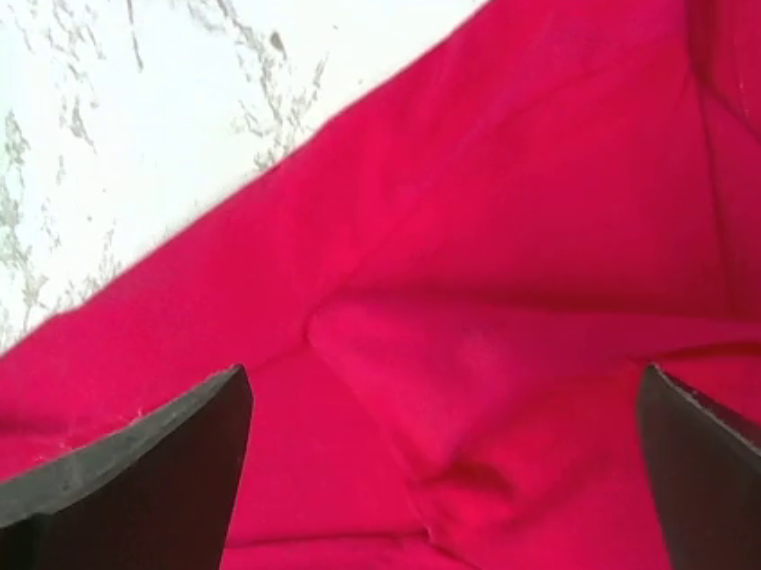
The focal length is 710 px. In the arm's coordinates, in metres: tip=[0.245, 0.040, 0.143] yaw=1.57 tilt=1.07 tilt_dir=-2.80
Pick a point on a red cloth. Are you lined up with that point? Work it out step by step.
Red cloth: pixel (594, 189)
Spot straight below the gripper: (630, 379)
Offset right in the picture ≈ -0.012 m
Offset up in the picture ≈ 0.074 m
Picture right, in the arm's axes = (cos(yaw), sin(yaw)) = (cos(1.57), sin(1.57)) = (0.001, 1.000)
Picture up, in the arm's axes = (-sin(yaw), cos(yaw)) = (-1.000, 0.001)
Move = offset right * picture right + offset up * picture up = -0.012 * (0.001, 1.000) + 0.074 * (-1.000, 0.001) = (-0.074, -0.012) m
Goal = tip + move = (0.245, 0.040) + (-0.074, -0.012) = (0.171, 0.028) m
Length of the move = sqrt((-0.074)^2 + (-0.012)^2) = 0.075 m
Lined up (within 0.02 m)? 0.075 >= 0.02, so no
